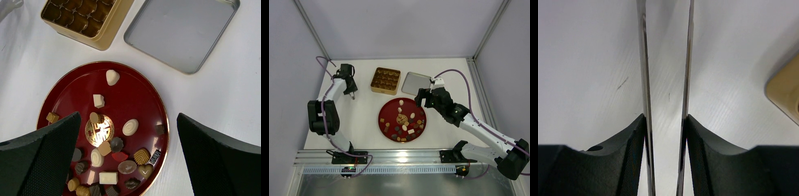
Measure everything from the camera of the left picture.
Is the lid near (x=183, y=32) less than 0.2 metres away from where the picture was taken? Yes or no?
no
Depth of the plate near (x=134, y=90) from the viewer? Round it.
0.34 metres
Which of the chocolate near (x=130, y=126) and the surface at (x=24, y=53) is at the front, depth-wise?
the chocolate near (x=130, y=126)
When you look at this picture and think about how far things are from the camera, which would you say is nearer, the surface at (x=80, y=166) or the surface at (x=45, y=44)?
the surface at (x=80, y=166)
What distance is the surface at (x=38, y=16) from the camera at? Round it.
0.46 metres
For this image, determine the depth of the surface at (x=137, y=12). Round it.
0.37 metres
Please report the distance between the lens and the surface at (x=173, y=94). Round it.
0.33 metres
